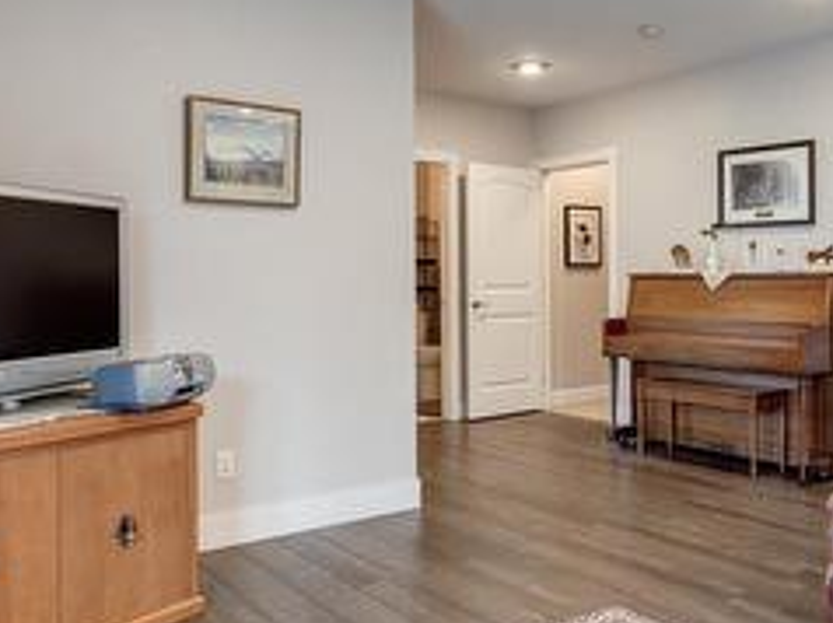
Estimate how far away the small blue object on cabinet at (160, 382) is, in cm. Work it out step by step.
Endpoints: (89, 391), (215, 374)
True span ≈ 37.4 cm
Span in pixels = √((215 - 89)² + (391 - 374)²) = 127 px
Focal length ≈ 820 px
Depth = focal length × true span / span in pixels = 820 × 37.4 / 127 = 241.5 cm
